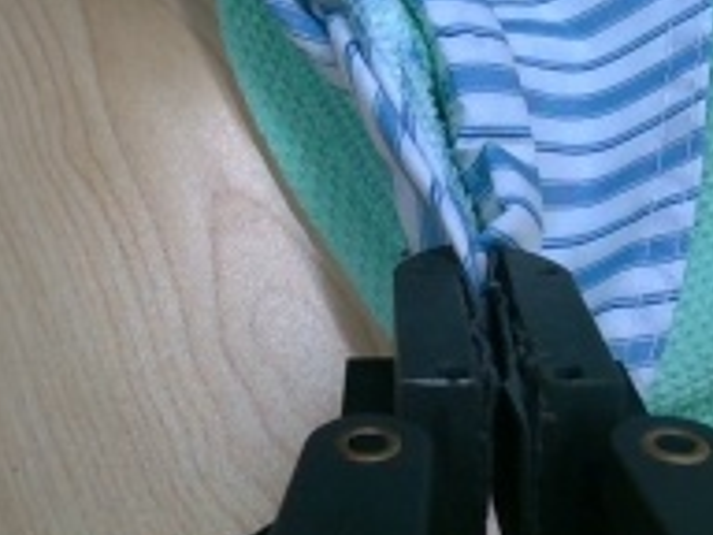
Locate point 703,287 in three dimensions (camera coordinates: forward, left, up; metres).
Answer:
(0.115, -0.051, -0.003)

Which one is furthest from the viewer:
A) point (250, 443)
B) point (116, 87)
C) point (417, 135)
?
point (116, 87)

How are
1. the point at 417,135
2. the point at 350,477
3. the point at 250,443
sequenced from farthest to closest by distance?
1. the point at 250,443
2. the point at 417,135
3. the point at 350,477

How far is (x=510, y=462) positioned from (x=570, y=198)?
1.99 inches

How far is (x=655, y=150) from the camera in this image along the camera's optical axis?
11.9 centimetres

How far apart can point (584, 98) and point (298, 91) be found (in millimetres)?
46

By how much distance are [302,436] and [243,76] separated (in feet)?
0.206

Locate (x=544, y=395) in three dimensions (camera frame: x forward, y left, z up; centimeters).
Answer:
(7.4, -1.7, -1.2)

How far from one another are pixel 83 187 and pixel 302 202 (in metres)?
0.036

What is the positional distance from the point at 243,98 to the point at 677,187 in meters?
0.075

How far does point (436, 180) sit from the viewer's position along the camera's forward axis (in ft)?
0.319

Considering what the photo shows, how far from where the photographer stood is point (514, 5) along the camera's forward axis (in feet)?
0.439

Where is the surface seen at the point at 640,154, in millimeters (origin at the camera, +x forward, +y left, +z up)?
(120, -43, 17)

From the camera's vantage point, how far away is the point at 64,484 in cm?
11.8

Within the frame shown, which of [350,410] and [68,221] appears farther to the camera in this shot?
[68,221]

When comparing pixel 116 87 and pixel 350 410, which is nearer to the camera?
pixel 350 410

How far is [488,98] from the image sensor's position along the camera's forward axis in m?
0.100

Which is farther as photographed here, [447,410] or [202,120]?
[202,120]

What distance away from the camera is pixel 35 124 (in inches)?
5.45

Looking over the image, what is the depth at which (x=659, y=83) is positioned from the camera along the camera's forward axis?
0.404 feet

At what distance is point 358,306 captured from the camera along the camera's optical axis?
130mm

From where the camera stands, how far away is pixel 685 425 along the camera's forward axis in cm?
7.1

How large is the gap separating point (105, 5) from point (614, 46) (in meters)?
0.090
